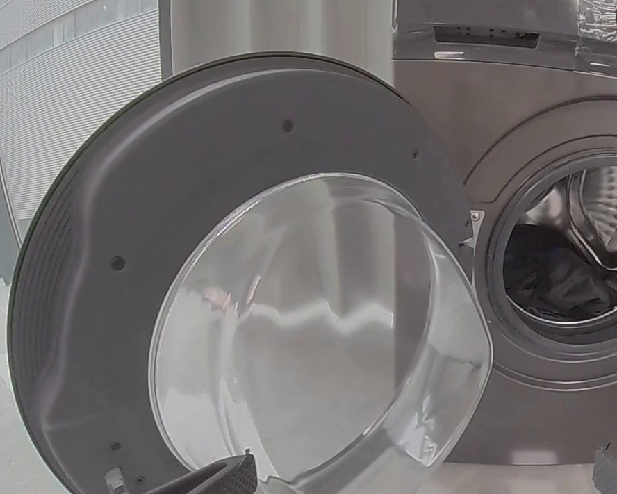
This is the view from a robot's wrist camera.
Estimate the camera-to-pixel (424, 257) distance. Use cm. about 29.9cm
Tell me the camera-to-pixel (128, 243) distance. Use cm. about 19.8cm
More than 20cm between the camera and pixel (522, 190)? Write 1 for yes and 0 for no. 1
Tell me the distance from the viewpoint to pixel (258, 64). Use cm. about 22.7cm
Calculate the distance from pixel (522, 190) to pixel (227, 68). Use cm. about 35.9cm
